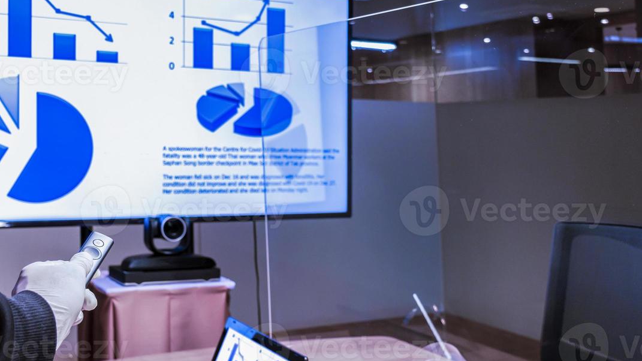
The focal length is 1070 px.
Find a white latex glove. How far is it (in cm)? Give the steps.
Pixel: (61, 289)
Edges: (43, 262), (81, 321)
Size in the image = sqrt((81 - 43)^2 + (321 - 262)^2) = 70 px
Physical size ≈ 10.0 cm
Depth = focal length * physical size / size in the image = 1070 * 10.0 / 70 = 152.9 cm
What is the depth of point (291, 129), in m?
2.155
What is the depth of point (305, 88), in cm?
205.1
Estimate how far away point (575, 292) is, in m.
1.480
